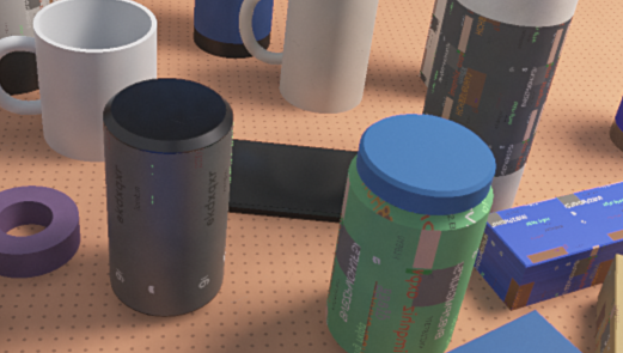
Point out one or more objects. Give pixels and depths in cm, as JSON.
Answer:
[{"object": "box", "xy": [598, 231], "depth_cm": 51.9}, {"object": "can", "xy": [166, 194], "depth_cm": 41.8}]

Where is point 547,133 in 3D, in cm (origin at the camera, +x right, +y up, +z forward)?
(18.8, 3.4, 67.1)

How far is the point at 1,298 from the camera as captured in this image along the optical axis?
475 mm

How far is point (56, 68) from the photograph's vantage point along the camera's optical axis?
1.770 ft

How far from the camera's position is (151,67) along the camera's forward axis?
567mm

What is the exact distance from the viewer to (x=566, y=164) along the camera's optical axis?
639 mm

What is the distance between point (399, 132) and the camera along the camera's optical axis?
16.65 inches

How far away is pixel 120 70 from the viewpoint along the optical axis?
0.542 meters

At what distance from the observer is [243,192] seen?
559 mm

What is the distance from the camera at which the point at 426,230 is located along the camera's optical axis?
396 mm

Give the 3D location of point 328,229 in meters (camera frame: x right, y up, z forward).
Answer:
(0.011, -0.034, 0.551)
